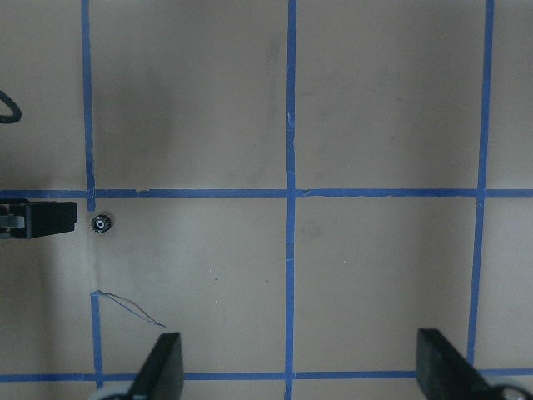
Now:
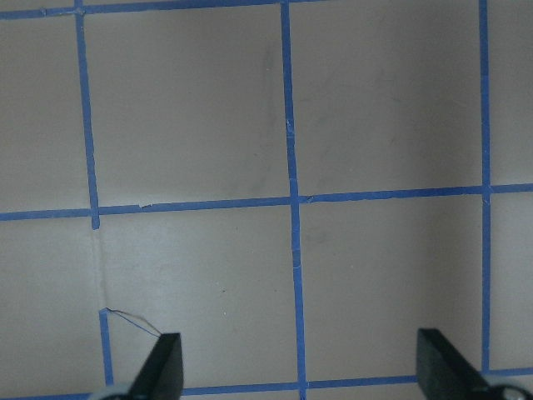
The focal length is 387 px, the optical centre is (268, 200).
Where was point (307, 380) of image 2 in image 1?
[294, 371]
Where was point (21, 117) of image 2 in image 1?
[20, 94]
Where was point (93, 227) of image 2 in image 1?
[89, 209]
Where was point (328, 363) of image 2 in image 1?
[315, 356]
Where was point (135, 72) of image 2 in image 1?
[138, 56]
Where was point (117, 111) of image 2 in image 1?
[118, 94]
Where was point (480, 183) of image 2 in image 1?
[475, 186]
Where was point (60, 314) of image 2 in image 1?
[51, 294]
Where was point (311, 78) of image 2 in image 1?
[314, 72]
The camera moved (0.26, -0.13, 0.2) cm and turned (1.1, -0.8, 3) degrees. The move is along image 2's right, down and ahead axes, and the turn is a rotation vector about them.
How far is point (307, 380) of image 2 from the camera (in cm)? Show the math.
Match in image 1: (294, 371)
Lens distortion: small
Corrected for the turn = (294, 371) rotated by (-1.1, 0.8, -3) degrees = (309, 378)
Disparity in x = 309 - 307 = 2 px, too small to triangulate
Depth ≈ 49.7 cm
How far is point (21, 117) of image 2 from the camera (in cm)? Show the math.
Match in image 1: (20, 94)
Lens distortion: small
Corrected for the turn = (20, 94) rotated by (-1.1, 0.8, -3) degrees = (24, 116)
Disparity in x = 24 - 21 = 3 px, too small to triangulate
Depth ≈ 46.5 cm
